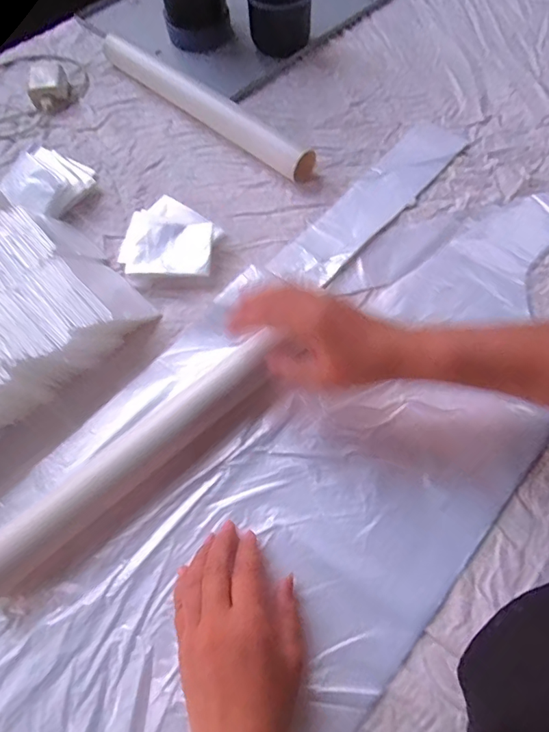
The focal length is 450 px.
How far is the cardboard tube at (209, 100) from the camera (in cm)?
56.8
